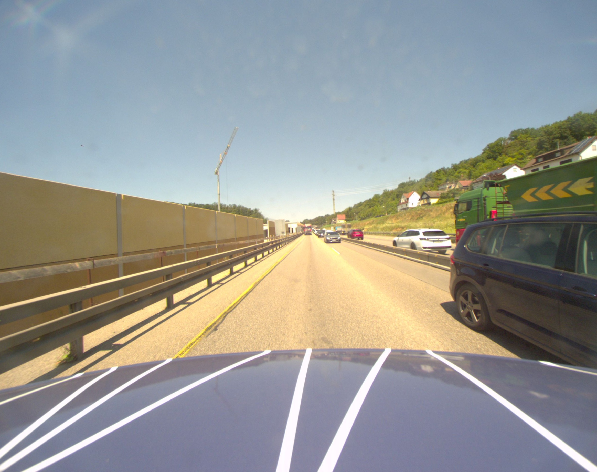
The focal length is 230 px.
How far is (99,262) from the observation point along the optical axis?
9066 mm

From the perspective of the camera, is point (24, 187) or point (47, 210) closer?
point (24, 187)

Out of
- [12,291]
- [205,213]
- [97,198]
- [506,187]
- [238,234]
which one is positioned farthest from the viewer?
[238,234]

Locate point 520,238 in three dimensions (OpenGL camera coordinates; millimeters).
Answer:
(2622, -25, -2615)

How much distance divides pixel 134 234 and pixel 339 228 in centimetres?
6846

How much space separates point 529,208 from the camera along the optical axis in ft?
35.7

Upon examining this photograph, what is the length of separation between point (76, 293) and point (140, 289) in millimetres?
6126

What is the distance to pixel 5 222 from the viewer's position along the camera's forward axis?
21.1 ft

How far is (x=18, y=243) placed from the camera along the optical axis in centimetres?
670

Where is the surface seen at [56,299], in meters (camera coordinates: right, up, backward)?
(-7.39, -1.94, -7.57)

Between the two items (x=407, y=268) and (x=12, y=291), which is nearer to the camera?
(x=12, y=291)

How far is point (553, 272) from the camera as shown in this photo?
344 centimetres

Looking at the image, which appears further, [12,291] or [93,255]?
[93,255]

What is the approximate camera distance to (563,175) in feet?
25.6

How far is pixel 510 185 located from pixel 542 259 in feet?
34.3

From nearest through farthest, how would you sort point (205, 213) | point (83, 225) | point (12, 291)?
point (12, 291) < point (83, 225) < point (205, 213)

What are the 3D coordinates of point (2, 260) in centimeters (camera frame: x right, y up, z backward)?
(-755, -61, -636)

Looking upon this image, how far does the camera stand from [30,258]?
6.96m

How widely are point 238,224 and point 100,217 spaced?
54.6 feet

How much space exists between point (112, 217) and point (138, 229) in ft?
4.80

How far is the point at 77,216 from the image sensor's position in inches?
327

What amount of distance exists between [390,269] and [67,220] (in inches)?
447

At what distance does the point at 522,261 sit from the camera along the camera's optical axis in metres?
3.44
